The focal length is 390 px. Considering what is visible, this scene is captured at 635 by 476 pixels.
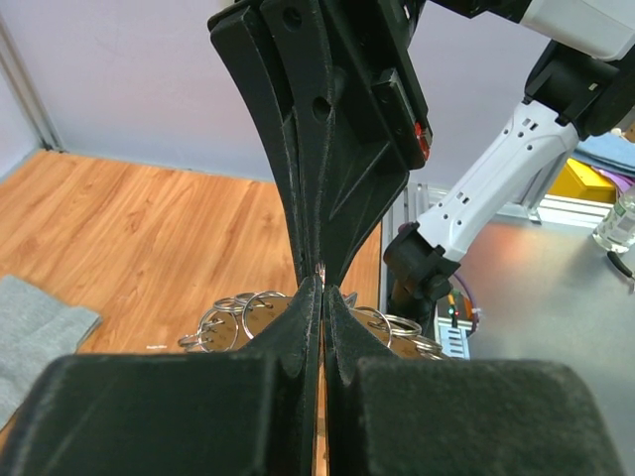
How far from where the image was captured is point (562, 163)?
27.47 inches

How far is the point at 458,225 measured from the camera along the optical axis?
45.6 centimetres

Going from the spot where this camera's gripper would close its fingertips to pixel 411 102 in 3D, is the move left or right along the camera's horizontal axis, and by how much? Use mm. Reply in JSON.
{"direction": "right", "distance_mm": 41}

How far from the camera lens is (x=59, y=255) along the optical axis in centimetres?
60.7

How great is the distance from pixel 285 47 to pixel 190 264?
52.3cm

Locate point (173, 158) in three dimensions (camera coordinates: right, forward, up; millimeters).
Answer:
(-325, 834, 180)

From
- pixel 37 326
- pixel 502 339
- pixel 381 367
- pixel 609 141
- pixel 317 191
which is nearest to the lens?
pixel 381 367

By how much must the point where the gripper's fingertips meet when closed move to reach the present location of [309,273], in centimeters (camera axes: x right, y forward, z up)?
(-0.5, 1.7, 0.5)

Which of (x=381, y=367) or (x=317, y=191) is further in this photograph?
(x=317, y=191)

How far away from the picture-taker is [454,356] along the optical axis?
1.777 feet

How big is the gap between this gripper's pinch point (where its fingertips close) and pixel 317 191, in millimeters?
41

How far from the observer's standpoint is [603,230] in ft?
2.317

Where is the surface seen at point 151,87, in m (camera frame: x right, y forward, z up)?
(-0.325, 0.724, 0.290)

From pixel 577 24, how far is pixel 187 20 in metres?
0.571

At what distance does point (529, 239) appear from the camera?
72.0 cm

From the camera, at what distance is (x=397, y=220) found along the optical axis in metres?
0.727

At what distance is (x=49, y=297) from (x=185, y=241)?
8.08 inches

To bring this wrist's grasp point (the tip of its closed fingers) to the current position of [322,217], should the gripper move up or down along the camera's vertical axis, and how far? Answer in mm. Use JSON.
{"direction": "up", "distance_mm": 29}

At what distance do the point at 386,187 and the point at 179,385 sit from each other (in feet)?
0.557

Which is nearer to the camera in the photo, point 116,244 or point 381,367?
point 381,367

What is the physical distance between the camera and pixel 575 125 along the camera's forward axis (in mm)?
395

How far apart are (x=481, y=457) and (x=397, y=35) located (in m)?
0.168

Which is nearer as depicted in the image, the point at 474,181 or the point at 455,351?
the point at 474,181

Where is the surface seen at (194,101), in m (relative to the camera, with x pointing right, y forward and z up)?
(-0.245, 0.733, 0.266)

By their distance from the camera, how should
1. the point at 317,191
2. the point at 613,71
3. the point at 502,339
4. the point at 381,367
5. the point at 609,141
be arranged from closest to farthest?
the point at 381,367, the point at 317,191, the point at 613,71, the point at 502,339, the point at 609,141

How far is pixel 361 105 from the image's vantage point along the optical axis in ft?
0.551
